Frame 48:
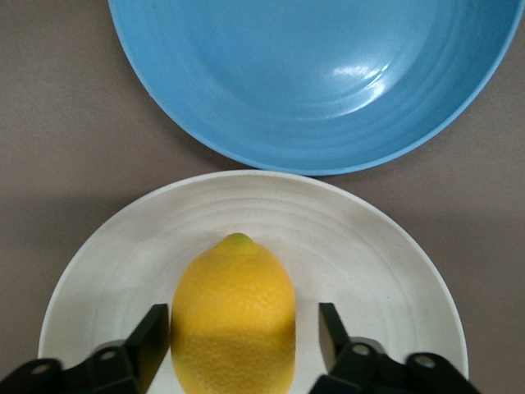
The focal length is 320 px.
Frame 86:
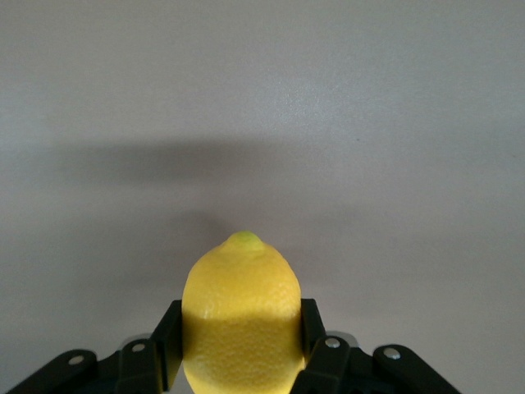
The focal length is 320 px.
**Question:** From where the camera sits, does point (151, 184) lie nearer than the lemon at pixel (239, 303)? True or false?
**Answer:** false

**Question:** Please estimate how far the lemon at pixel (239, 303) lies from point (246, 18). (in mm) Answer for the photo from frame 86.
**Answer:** Looks like 182 millimeters.

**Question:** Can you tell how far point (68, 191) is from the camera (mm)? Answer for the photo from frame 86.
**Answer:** It's about 232 millimeters away.

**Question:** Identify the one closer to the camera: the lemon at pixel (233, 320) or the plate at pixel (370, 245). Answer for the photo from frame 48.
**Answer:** The lemon sits closer.

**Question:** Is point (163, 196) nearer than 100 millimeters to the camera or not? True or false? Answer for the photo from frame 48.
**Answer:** false

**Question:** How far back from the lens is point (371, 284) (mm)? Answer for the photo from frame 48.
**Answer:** It's roughly 169 millimeters from the lens.

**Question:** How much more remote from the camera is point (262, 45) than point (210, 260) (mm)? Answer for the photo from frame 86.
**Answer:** Depth difference is 64 millimeters.

